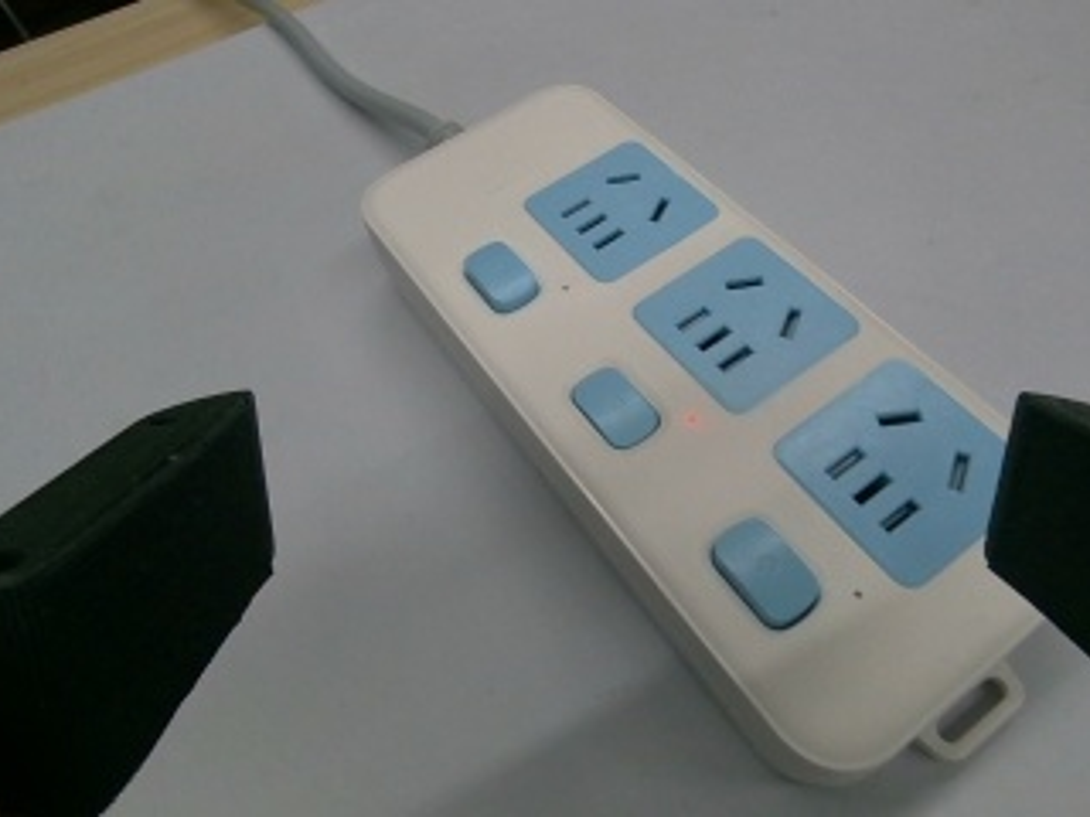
- Compared to the power strip, is the blue switch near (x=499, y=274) more to the left or to the right in this photo?
A. left
B. right
- A.
- Is the blue switch on the right-hand or left-hand side of the blue button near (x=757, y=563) in this picture?
A. right
B. left
- B.
- To put the blue button at the blue switch, which way in the frame must it move? Select up or down.
A. down
B. up
- B.
- Select up or down. In the frame, which way is the blue switch from the power strip?
A. down
B. up
- B.
- Is the blue button too broad to fit between fingers with a 3 centimeters opening?
A. Yes
B. No
- B.
